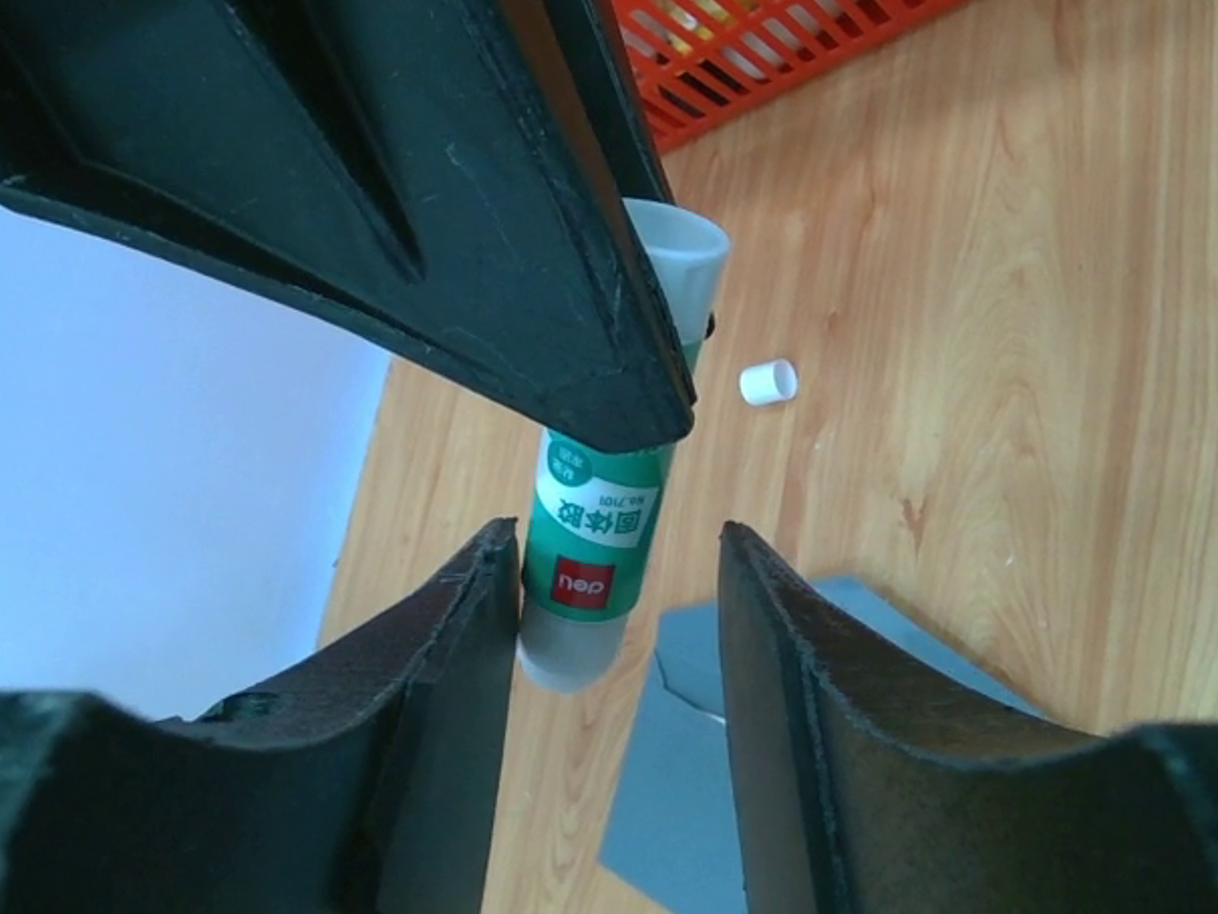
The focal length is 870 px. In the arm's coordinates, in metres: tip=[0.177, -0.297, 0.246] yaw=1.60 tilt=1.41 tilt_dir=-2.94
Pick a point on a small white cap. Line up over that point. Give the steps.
Small white cap: at (564, 647)
Spot straight below the gripper: (1108, 699)
Gap right in the picture ≈ -0.001 m
Gap up in the picture ≈ -0.019 m, after correcting for the viewing angle (in raw pixels, the point is above the landing spot)
Picture right, in the arm's axes = (cos(yaw), sin(yaw)) = (cos(1.60), sin(1.60)) = (-0.029, 1.000)
Picture up, in the arm's axes = (-sin(yaw), cos(yaw)) = (-1.000, -0.029)
Move = gap right × picture right + gap up × picture up = -0.001 × (-0.029, 1.000) + (-0.019) × (-1.000, -0.029) = (0.019, 0.000) m
New position = tip + move = (0.177, -0.297) + (0.019, 0.000) = (0.196, -0.297) m
Distance to move = √(0.019² + 0.000²) = 0.019 m
Lined up before the move (within 0.02 m)? 0.019 < 0.02, so yes
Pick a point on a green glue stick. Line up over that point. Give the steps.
Green glue stick: at (594, 490)
Spot straight below the gripper: (1108, 699)
Gap right in the picture ≈ 0.021 m, after correcting for the viewing angle (in raw pixels, the point is left of the landing spot)
Gap up in the picture ≈ -0.004 m
Picture right, in the arm's axes = (cos(yaw), sin(yaw)) = (cos(1.60), sin(1.60)) = (-0.029, 1.000)
Picture up, in the arm's axes = (-sin(yaw), cos(yaw)) = (-1.000, -0.029)
Move = gap right × picture right + gap up × picture up = 0.021 × (-0.029, 1.000) + (-0.004) × (-1.000, -0.029) = (0.003, 0.021) m
New position = tip + move = (0.177, -0.297) + (0.003, 0.021) = (0.180, -0.276) m
Distance to move = √(0.003² + 0.021²) = 0.021 m
Lined up before the move (within 0.02 m)? 0.021 ≥ 0.02, so no
